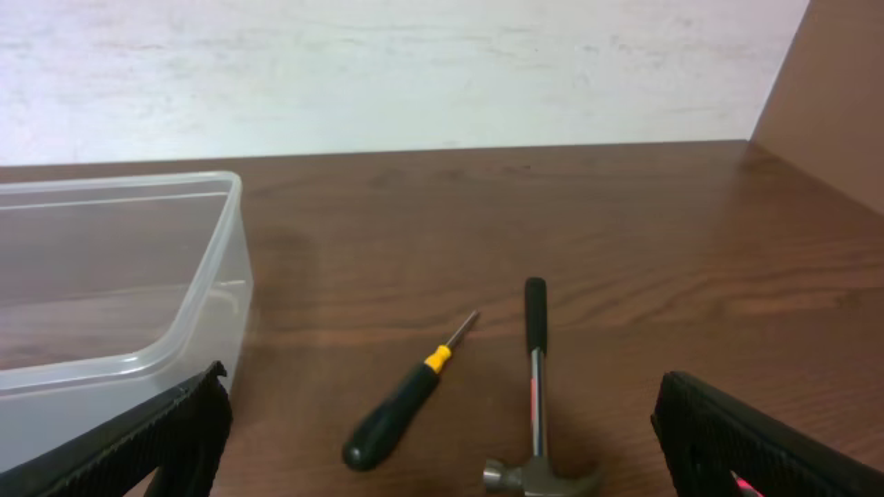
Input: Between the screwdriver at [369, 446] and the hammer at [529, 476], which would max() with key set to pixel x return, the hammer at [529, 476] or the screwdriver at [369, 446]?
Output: the hammer
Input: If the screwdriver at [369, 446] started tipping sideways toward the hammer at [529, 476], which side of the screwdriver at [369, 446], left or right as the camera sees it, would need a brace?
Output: right
